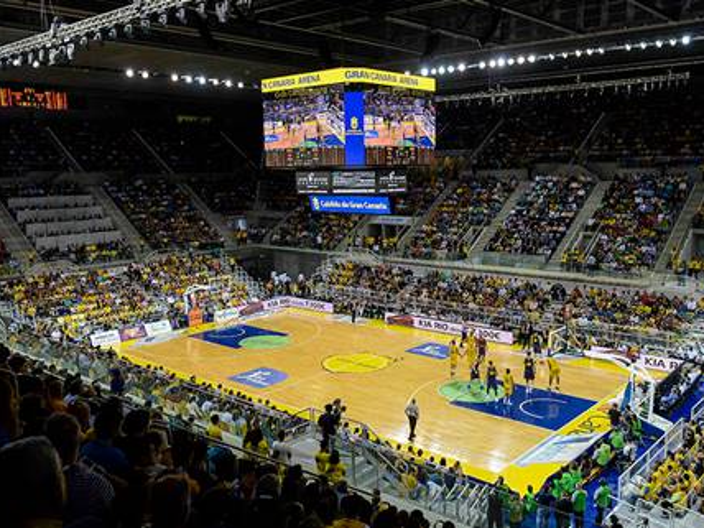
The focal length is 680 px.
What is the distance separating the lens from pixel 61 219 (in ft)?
131

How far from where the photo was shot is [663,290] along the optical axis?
2774 centimetres

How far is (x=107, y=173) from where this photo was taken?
149 ft

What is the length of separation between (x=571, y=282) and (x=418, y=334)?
728cm

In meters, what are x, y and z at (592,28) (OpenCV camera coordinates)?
(9.13, -8.91, 25.48)

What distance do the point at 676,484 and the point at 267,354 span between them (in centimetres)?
1788

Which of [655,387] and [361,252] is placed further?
[361,252]

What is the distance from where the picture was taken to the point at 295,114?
82.1 feet

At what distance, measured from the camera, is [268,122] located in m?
26.1

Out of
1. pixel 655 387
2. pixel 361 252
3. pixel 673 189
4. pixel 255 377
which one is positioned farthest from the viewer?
pixel 361 252

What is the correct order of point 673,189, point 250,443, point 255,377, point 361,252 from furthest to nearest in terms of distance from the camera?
1. point 361,252
2. point 673,189
3. point 255,377
4. point 250,443

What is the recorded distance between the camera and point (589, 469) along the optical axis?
15588mm

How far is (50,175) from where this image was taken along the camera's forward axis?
1697 inches

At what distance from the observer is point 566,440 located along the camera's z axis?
59.5ft

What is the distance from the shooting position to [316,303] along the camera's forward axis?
1410 inches

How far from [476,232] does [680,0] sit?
658 inches

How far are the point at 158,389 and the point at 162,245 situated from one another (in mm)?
25301

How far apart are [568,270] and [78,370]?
70.3 ft

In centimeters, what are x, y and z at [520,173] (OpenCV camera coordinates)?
(1002, -537, 4010)

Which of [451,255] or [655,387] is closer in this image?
[655,387]

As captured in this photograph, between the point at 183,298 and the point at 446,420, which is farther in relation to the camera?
the point at 183,298

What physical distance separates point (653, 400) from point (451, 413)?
227 inches

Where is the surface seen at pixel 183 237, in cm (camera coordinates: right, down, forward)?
(-1040, -162, 4232)
